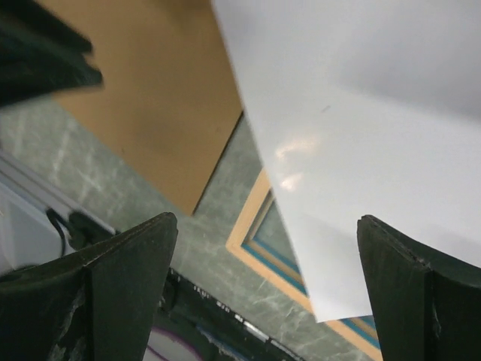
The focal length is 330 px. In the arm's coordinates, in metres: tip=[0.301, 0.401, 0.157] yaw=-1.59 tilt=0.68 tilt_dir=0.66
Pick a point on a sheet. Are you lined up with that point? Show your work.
Sheet: pixel (415, 98)
Where the gripper would land if lowered vertically: (352, 147)
Gap right in the image ~ 0.044 m
Gap up in the image ~ 0.042 m
Image right, in the arm's axes = (cos(yaw), sin(yaw)) = (cos(-1.59), sin(-1.59)) = (-0.019, -1.000)
Image up, in the arm's axes = (-sin(yaw), cos(yaw)) = (1.000, -0.019)
Move = gap right * image right + gap up * image up = 0.044 * (-0.019, -1.000) + 0.042 * (1.000, -0.019) = (0.041, -0.045) m
Goal = tip + move = (0.301, 0.401) + (0.041, -0.045) = (0.342, 0.356) m
Length of the move = sqrt(0.041**2 + (-0.045)**2) = 0.061 m
Lined up (within 0.02 m)? 0.061 >= 0.02, so no
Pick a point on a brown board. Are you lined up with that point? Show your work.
Brown board: pixel (161, 114)
Where the gripper would land if lowered vertically: (352, 147)
Gap right in the image ~ -0.199 m
Gap up in the image ~ 0.014 m
Image right, in the arm's axes = (cos(yaw), sin(yaw)) = (cos(-1.59), sin(-1.59)) = (-0.019, -1.000)
Image up, in the arm's axes = (-sin(yaw), cos(yaw)) = (1.000, -0.019)
Move = gap right * image right + gap up * image up = -0.199 * (-0.019, -1.000) + 0.014 * (1.000, -0.019) = (0.018, 0.199) m
Goal = tip + move = (0.301, 0.401) + (0.018, 0.199) = (0.319, 0.600) m
Length of the move = sqrt(0.018**2 + 0.199**2) = 0.200 m
Lined up (within 0.02 m)? 0.200 >= 0.02, so no
